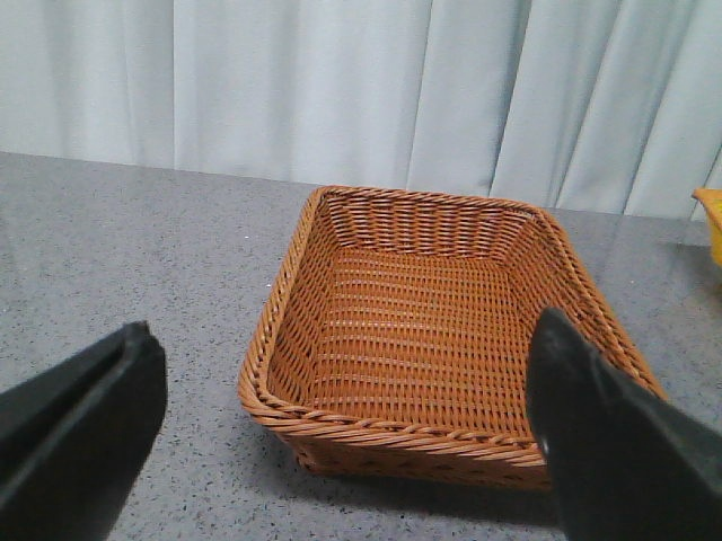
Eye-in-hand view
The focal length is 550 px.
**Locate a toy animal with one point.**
no toy animal in view

